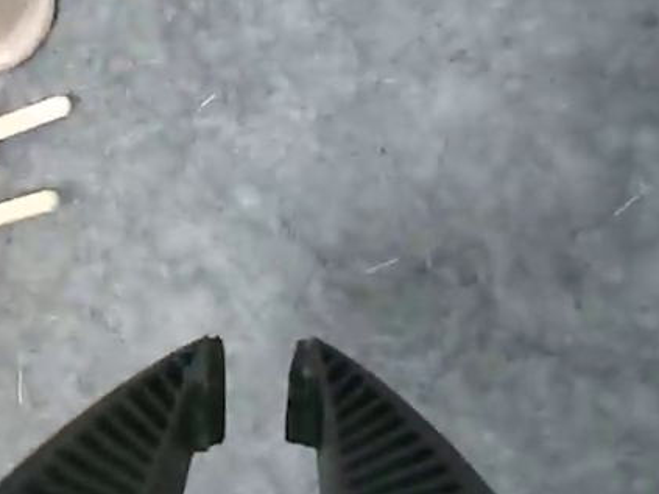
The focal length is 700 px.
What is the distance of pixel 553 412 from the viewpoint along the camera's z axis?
0.16m

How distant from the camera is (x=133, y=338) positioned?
0.17m

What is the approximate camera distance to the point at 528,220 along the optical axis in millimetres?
168

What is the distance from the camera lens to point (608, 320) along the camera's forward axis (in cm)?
16.1

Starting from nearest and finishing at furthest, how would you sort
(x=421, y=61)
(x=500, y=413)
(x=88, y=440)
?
1. (x=88, y=440)
2. (x=500, y=413)
3. (x=421, y=61)

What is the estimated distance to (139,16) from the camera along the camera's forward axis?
0.638 feet

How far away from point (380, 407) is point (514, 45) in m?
0.11

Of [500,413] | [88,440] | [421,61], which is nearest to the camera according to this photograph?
[88,440]

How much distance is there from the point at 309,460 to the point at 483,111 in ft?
0.31

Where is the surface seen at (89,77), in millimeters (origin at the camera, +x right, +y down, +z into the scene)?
(-67, -48, 193)

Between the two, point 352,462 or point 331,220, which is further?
point 331,220

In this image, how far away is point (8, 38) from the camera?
18.8 centimetres

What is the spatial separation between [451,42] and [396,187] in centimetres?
4.0

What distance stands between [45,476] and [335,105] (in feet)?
0.39

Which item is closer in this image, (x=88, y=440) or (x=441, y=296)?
(x=88, y=440)

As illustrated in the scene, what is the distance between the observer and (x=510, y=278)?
0.17m

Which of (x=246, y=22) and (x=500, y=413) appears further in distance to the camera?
(x=246, y=22)

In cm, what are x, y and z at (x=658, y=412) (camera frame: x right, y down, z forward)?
(7.0, 3.5, 15.6)

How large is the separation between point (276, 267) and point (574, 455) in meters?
0.08

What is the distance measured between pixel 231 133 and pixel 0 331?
0.263 ft

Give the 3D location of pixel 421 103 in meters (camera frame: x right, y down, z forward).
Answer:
(0.023, -0.036, 0.178)

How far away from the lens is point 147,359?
173 mm

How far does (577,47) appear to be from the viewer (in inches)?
6.91
